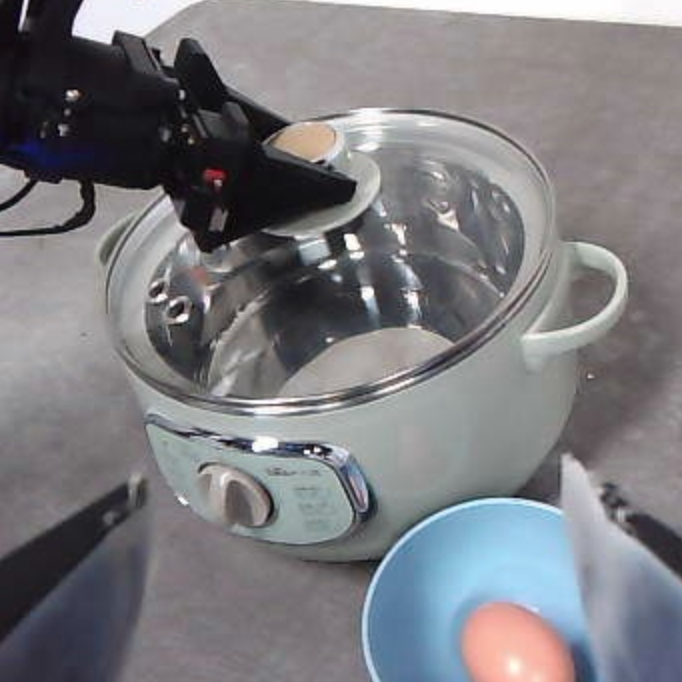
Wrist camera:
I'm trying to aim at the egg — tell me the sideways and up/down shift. Right by 65 millimeters and down by 201 millimeters
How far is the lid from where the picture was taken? About 546 millimeters
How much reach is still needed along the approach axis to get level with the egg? About 195 millimeters
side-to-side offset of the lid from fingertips Left by 40 millimeters
